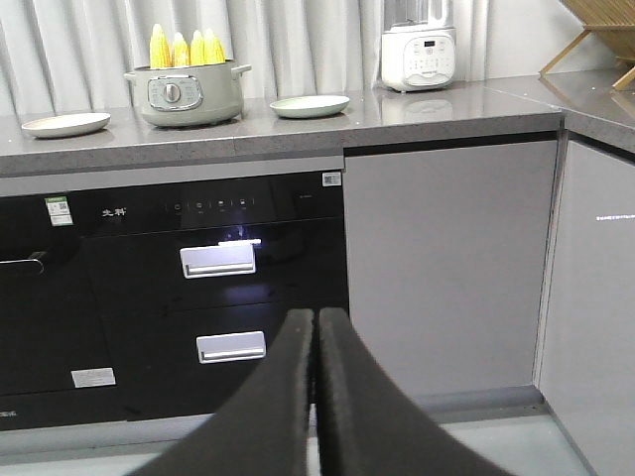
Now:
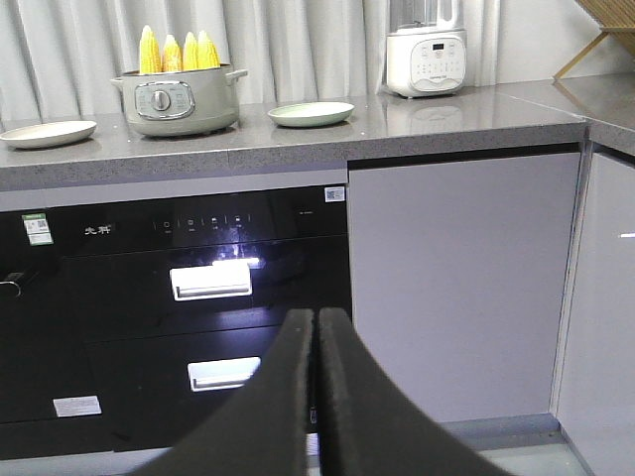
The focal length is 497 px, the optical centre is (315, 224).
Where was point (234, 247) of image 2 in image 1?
[239, 228]
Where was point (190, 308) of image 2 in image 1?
[199, 285]
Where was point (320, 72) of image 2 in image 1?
[319, 69]
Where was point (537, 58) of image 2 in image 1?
[524, 54]
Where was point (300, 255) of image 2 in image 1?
[300, 236]
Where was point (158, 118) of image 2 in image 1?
[169, 109]
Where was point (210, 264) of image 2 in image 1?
[217, 244]
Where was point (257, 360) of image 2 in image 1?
[261, 334]
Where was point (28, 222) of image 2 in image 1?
[50, 205]
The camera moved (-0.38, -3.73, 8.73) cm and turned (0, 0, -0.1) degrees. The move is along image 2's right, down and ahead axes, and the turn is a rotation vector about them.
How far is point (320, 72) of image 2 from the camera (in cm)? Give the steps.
In image 1: (319, 69)
Lens distortion: small
With the camera's turn undone = (319, 69) rotated by (0, 0, 0.1) degrees = (319, 69)
Disparity in y = 69 - 72 = -3 px, too small to triangulate
Depth by eye ≈ 152.0 cm
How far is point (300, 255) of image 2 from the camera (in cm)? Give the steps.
In image 1: (300, 236)
Lens distortion: small
With the camera's turn undone = (300, 236) rotated by (0, 0, 0.1) degrees = (300, 236)
Disparity in y = 236 - 255 = -19 px
Pixels from centre = 236 - 224 = 12 px
Depth = (focal length · move down - pixels from centre · move ahead) / disparity = (497 · (-3.73) - 12 · 8.73) / (-19) = (-1853.81 - 104.76) / (-19) = -1958.57 / (-19) = 103.1 cm
